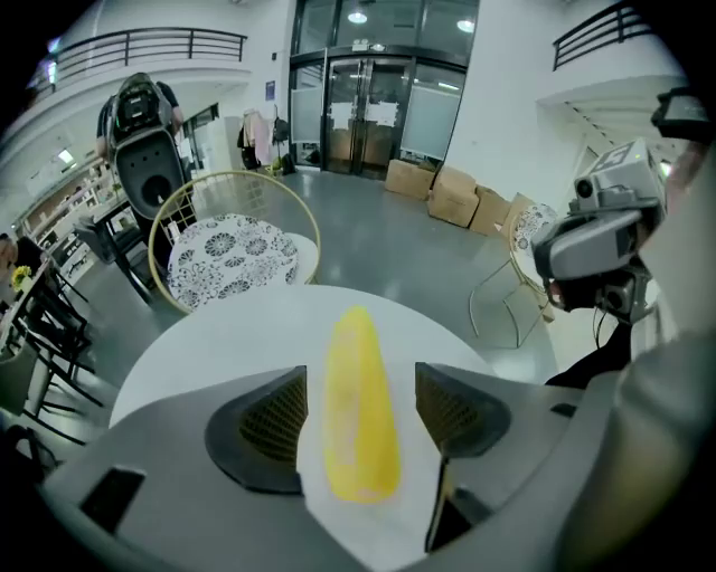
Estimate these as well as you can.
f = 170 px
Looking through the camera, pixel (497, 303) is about 1.30 metres away.
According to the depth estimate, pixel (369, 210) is 2.14 metres from the camera.
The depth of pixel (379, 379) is 0.16 metres.
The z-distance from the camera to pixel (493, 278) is 1.52 metres.
